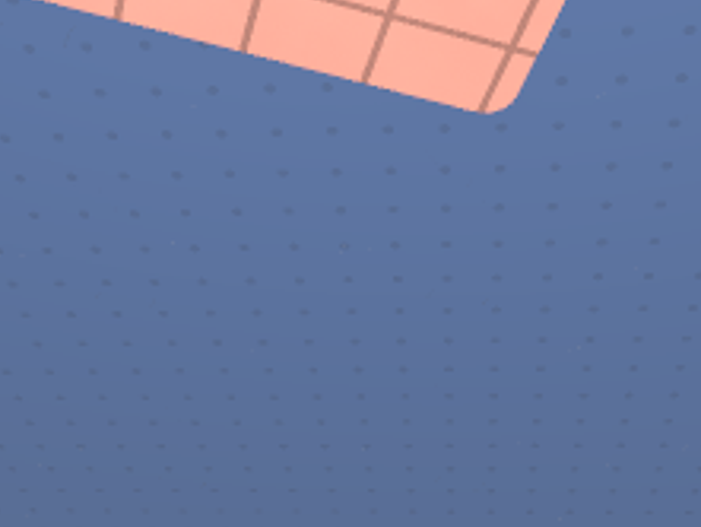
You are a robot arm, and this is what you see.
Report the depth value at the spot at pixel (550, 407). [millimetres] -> Around 580 millimetres.
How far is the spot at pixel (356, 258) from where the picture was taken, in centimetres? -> Approximately 50.5 centimetres.
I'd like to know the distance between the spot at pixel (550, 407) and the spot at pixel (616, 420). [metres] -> They're about 0.036 metres apart.
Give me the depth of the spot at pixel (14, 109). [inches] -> The camera is 17.7 inches from the spot at pixel (14, 109).
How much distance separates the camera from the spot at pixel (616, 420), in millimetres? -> Close to 585 millimetres.
